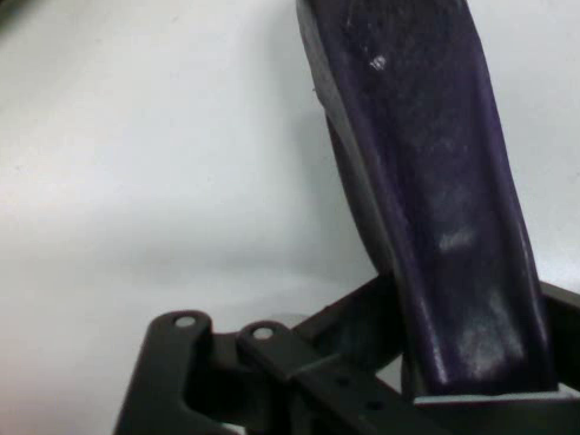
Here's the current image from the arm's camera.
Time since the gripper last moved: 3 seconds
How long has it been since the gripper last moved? 3 seconds
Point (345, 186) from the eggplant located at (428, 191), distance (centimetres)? 3.3 centimetres
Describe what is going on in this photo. A glossy, dark purple object that looks like an eggplant is at the black gripper, over a plain white surface. Parts of the gripper show along the bottom of the view, and there is a soft shadow on the surface.
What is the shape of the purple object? Long with blunt ends
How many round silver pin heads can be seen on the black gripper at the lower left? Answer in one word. Two
